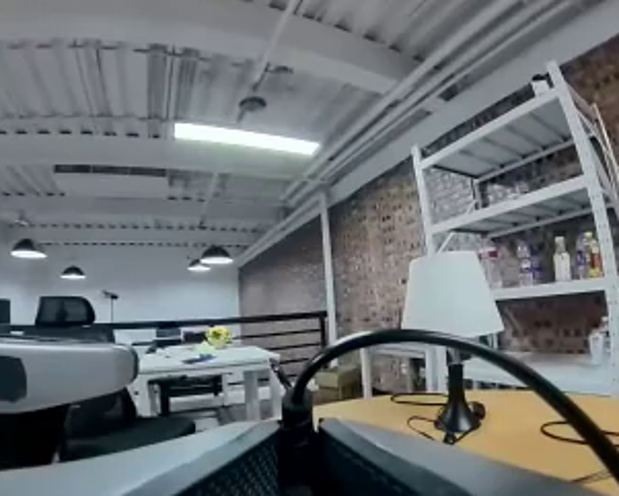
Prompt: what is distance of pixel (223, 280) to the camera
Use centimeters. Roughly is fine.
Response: 499 centimeters

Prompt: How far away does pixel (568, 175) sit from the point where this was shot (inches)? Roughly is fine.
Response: 55 inches

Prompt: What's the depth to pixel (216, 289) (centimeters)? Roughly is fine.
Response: 492 centimeters

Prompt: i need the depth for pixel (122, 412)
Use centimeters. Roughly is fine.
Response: 125 centimeters

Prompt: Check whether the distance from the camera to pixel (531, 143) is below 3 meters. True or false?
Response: True

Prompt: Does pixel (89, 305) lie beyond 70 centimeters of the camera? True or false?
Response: True

